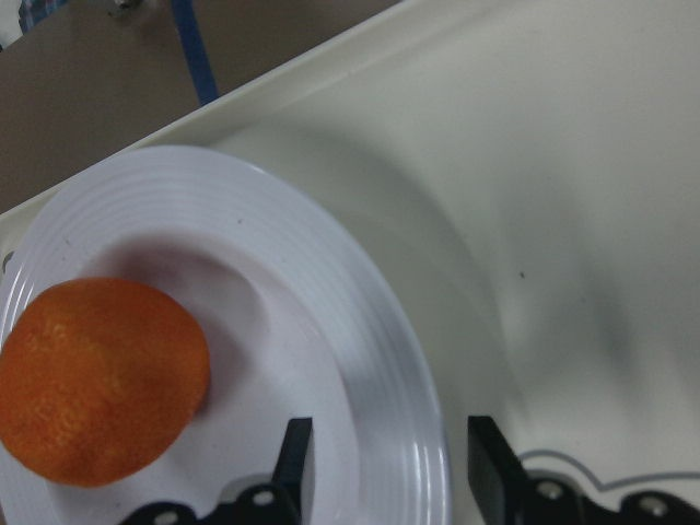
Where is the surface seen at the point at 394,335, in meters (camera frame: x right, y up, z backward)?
(0.012, -0.024, -0.161)

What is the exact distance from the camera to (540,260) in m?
0.161

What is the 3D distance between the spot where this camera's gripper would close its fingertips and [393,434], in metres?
0.009

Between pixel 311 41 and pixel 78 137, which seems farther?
pixel 78 137

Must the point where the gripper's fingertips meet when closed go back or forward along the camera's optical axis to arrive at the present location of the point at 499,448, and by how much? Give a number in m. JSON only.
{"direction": "back", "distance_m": 0.026}

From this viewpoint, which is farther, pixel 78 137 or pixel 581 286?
pixel 78 137

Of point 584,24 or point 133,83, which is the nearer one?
point 584,24

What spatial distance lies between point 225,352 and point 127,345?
0.048m

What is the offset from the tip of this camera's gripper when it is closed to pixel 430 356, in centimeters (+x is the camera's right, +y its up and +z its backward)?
(1.5, 2.6, -1.8)

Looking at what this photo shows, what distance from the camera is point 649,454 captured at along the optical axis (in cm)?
15.1

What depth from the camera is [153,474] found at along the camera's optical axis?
0.778 ft

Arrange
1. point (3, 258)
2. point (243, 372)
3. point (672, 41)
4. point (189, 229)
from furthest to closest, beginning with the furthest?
point (3, 258) → point (243, 372) → point (189, 229) → point (672, 41)

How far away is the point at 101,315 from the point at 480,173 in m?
0.138

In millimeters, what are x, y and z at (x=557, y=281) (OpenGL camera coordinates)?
(63, -7, -159)

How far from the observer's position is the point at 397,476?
16.9cm

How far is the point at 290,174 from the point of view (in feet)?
0.655

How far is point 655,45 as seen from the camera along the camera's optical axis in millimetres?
146

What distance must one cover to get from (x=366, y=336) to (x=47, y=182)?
20.5 centimetres

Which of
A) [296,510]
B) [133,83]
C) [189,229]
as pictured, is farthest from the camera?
[133,83]

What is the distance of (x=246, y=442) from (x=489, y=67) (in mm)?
173

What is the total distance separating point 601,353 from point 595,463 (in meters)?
0.035

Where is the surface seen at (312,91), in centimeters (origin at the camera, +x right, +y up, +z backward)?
(-1.7, 6.5, -19.4)

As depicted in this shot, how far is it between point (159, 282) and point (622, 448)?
7.26 inches

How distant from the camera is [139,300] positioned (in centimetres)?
19.0

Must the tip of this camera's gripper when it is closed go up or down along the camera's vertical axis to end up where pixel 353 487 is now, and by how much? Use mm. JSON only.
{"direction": "down", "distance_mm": 27}

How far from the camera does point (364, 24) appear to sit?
183 mm

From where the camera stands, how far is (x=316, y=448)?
199 millimetres
